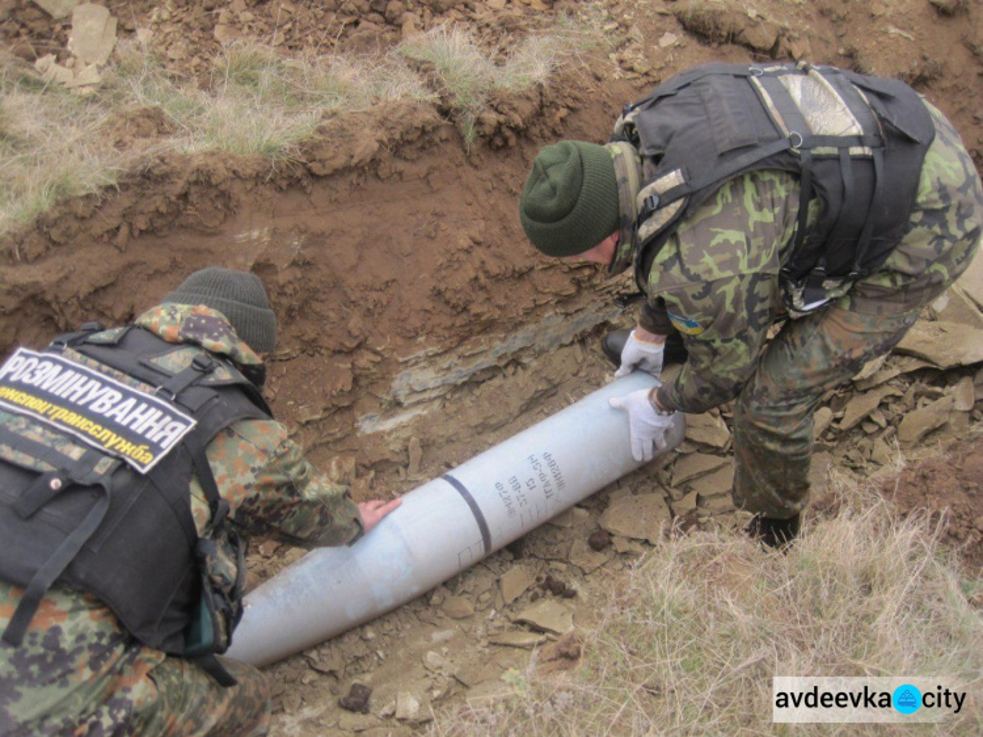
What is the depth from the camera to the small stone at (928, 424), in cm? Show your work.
Edges: (897, 439), (953, 399)
Real span parallel to the image plane: about 39.2 cm
Span in pixels = sqrt((953 - 897)^2 + (439 - 399)^2) = 69 px
Focal length: about 780 px
Distance from the camera = focal length * real span / span in pixels = 780 * 39.2 / 69 = 443.1 cm
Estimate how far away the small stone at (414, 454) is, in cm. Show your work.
Edges: (415, 437), (415, 476)
Real span parallel to the image plane: about 22.1 cm
Span in pixels = 476 - 437 = 39 px
Distance from the camera = focal length * real span / span in pixels = 780 * 22.1 / 39 = 442.0 cm
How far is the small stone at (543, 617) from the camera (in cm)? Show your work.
Edges: (517, 614), (572, 627)
Real span parallel to the image plane: about 27.0 cm
Span in pixels = sqrt((572 - 517)^2 + (627 - 614)^2) = 57 px
Distance from the camera = focal length * real span / span in pixels = 780 * 27.0 / 57 = 369.5 cm
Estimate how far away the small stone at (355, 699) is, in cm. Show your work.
Edges: (338, 703), (370, 703)
Real span parallel to the image plane: about 13.9 cm
Span in pixels = 370 - 338 = 32 px
Distance from the camera = focal length * real span / span in pixels = 780 * 13.9 / 32 = 338.8 cm
